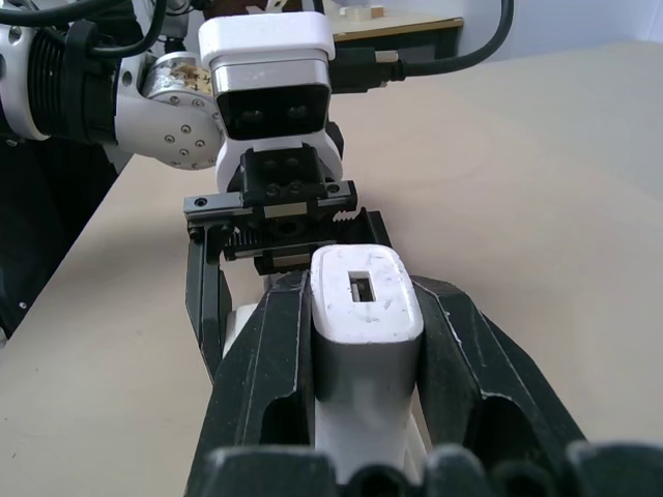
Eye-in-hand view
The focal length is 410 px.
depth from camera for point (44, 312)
23.3cm

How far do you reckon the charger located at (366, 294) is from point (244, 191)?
9.5cm

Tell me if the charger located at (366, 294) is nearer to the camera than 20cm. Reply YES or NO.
YES

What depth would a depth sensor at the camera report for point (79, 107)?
21.5cm

